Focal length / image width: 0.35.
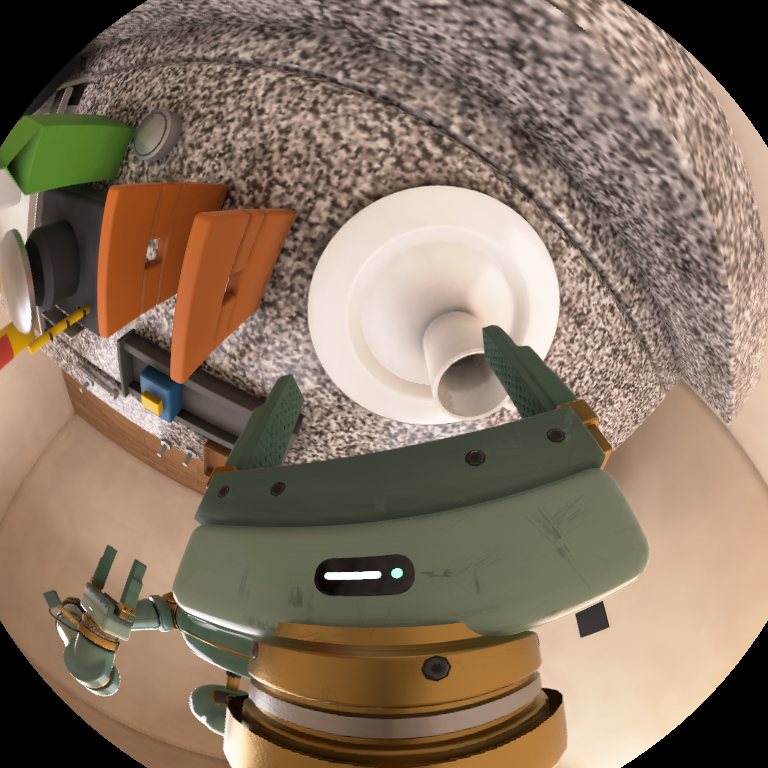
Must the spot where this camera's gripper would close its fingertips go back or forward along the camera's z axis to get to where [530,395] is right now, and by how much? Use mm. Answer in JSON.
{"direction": "back", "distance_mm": 63}

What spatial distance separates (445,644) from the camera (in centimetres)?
2.6

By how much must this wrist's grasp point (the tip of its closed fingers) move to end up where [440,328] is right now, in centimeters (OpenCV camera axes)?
(4.9, -3.9, 8.3)

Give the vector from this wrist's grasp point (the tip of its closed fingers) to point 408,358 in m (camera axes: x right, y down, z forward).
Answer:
(0.024, -0.016, 0.136)

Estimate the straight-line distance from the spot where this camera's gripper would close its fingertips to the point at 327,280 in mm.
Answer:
124

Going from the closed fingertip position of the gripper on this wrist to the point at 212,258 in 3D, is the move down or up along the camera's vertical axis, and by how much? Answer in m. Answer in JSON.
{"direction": "up", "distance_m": 0.055}

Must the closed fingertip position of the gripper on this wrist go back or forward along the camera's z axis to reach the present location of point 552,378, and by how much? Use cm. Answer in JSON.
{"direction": "back", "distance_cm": 6.4}

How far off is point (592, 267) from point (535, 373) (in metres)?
0.254

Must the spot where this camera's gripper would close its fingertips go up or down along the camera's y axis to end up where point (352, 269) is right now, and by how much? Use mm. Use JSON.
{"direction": "up", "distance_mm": 90}

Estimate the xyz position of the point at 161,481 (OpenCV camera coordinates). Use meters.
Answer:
(-2.324, 1.018, 2.041)

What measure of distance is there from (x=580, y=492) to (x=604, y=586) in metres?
0.020

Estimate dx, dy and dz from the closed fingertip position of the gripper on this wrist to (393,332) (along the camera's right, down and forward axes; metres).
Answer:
(0.008, -0.041, 0.119)

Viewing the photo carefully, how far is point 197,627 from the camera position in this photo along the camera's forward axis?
0.335 m

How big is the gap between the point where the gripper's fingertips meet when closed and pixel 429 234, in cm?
13.7

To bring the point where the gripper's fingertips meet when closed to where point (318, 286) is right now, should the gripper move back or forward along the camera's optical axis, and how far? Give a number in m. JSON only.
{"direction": "forward", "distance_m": 0.079}

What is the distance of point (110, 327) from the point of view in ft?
0.401

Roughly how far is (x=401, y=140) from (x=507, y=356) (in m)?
0.209

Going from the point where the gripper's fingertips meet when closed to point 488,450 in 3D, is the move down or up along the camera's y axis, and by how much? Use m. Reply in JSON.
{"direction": "down", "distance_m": 0.026}

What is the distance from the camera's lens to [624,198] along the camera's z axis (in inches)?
5.04

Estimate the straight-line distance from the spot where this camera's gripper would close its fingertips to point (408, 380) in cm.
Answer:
15.4
